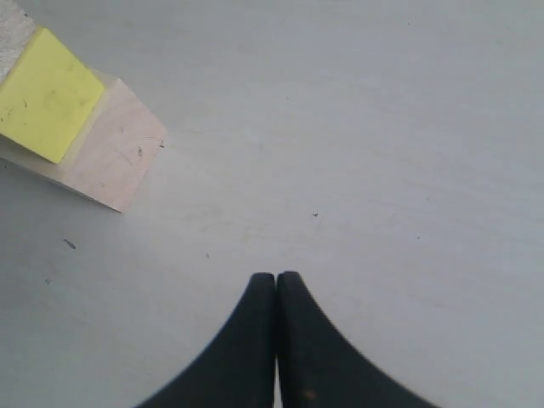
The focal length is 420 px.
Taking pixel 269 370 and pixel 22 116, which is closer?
pixel 269 370

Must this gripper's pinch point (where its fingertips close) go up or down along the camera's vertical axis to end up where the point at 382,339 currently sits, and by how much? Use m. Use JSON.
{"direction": "down", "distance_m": 0.066}

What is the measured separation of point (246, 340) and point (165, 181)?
27.4 centimetres

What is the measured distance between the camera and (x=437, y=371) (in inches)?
10.36

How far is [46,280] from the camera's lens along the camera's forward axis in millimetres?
333

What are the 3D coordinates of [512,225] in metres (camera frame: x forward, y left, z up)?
(0.282, -0.161, -0.026)

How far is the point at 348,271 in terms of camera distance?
0.957 feet

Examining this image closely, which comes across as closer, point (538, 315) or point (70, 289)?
point (538, 315)

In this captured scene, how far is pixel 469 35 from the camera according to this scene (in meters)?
0.332

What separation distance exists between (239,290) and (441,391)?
0.471 feet

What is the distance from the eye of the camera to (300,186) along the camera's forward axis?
12.51 inches

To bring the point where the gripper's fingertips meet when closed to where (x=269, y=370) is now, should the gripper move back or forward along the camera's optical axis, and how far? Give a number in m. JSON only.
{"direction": "back", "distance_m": 0.044}

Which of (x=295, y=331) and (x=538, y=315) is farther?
(x=538, y=315)

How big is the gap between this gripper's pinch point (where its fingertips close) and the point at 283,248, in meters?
0.186

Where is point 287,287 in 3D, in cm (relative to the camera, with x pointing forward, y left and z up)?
(10.5, -0.4, -2.5)

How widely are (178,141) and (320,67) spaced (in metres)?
0.133

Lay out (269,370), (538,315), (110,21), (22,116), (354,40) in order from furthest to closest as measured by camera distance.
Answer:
(110,21)
(354,40)
(538,315)
(22,116)
(269,370)

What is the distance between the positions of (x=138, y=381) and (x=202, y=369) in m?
0.261

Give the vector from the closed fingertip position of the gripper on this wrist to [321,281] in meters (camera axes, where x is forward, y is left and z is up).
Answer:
(0.173, -0.034, -0.033)

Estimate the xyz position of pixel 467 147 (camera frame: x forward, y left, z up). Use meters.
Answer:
(0.304, -0.142, 0.028)

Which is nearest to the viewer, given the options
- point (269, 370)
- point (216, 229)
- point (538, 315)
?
point (269, 370)

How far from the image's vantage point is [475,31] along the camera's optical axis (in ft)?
1.091

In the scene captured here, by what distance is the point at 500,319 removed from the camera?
0.266 meters

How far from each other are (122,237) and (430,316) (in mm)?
232

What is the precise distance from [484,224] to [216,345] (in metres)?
0.258

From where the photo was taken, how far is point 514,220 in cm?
28.3

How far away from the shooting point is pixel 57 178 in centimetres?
26.8
